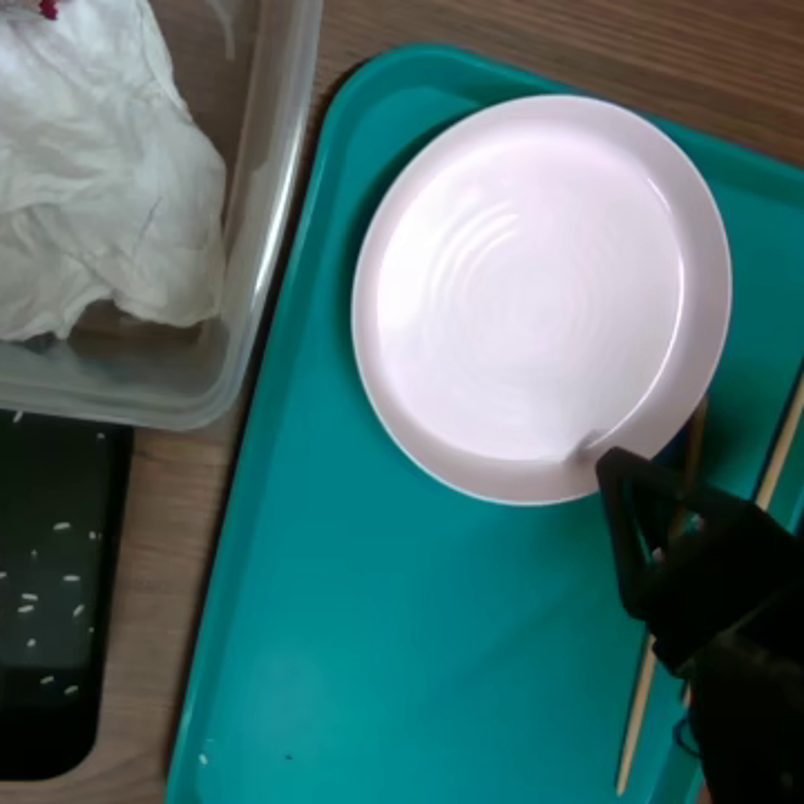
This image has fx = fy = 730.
Q: Can you confirm the jaws are lined up with the pink plate at 541,300 to within 0.05 meters? Answer yes or no.
A: no
Q: Side offset from my fingertips to the teal tray at 423,644 in meters?
A: 0.039 meters to the right
Q: Forward gap along the gripper's pointing direction between gripper tips and the pink plate at 541,300 in meters?
A: ~0.262 meters
Q: How far does the hand have to reach forward to get level with the teal tray at 423,644 in meters?
A: ~0.215 meters
